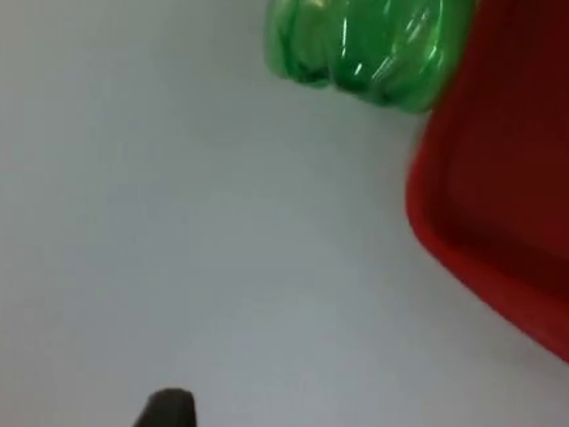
Where along the depth axis is the spot at [322, 358], counting from the camera? Give it in cm. It's 28.9 cm away.
Tell me the distance from the viewpoint to the spot at [423, 395]. Give it in cm. Depth: 28.9 cm.
Say how far the spot at [21, 24] is from the spot at [423, 395]. Give it in cm. About 19.6 cm.
